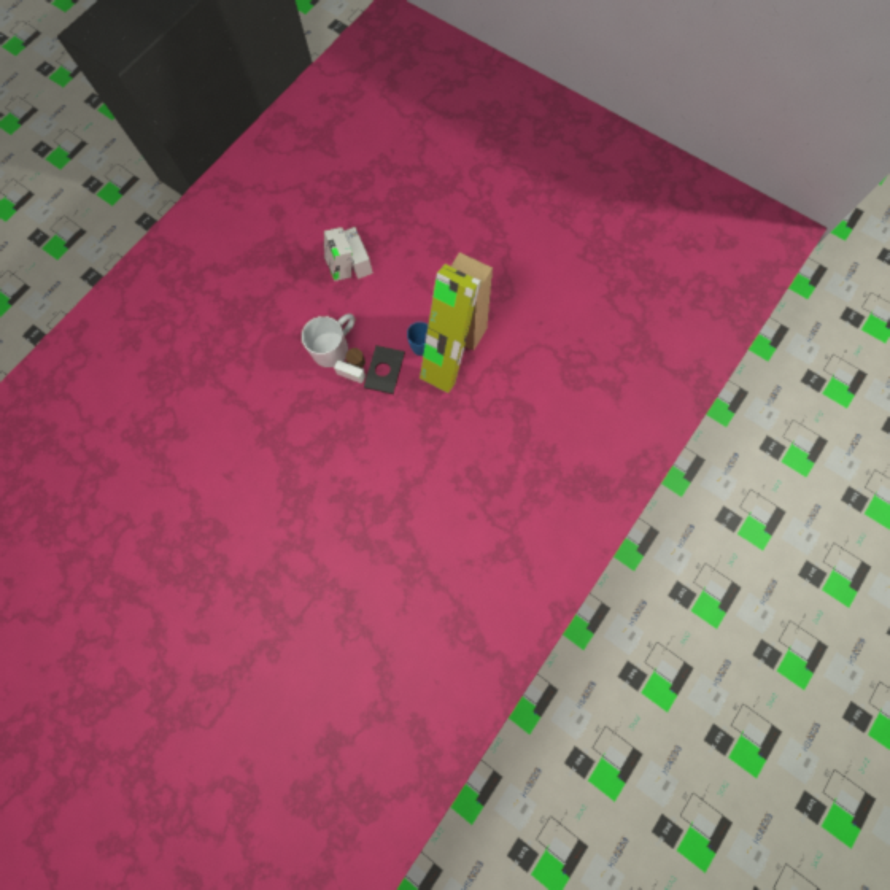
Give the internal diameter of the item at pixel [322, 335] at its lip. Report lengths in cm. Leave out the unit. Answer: 6.9
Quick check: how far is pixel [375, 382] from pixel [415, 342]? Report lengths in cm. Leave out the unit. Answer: 10.7
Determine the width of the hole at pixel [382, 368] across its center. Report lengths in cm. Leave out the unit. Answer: 2.8
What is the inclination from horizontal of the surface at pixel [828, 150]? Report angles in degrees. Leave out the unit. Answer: 90
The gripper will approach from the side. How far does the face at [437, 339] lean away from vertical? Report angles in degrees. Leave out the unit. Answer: 20
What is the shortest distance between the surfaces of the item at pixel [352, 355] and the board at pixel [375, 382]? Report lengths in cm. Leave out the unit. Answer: 1.1
